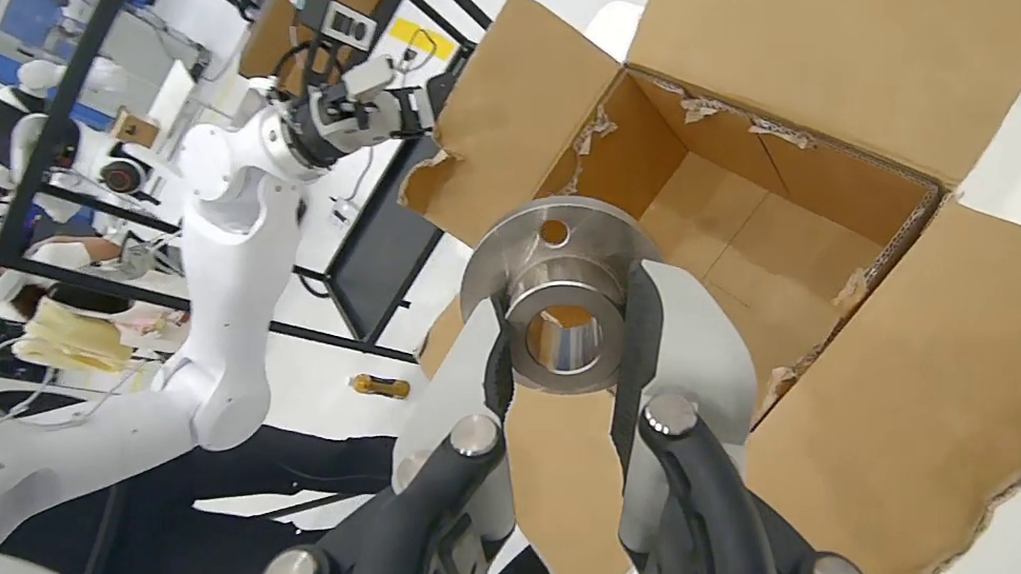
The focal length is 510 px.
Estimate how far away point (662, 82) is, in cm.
45.8
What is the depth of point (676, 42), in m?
0.44
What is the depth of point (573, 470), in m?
0.38
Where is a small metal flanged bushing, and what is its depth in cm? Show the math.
Position in the image: (558, 261)
Edges: (521, 380), (584, 198)
Apparent span = √((584 - 521)² + (380 - 198)²) = 193 px
Actual span ≈ 4.9 cm
Distance = focal length · actual span / apparent span = 510 · 4.9 / 193 = 12.9 cm
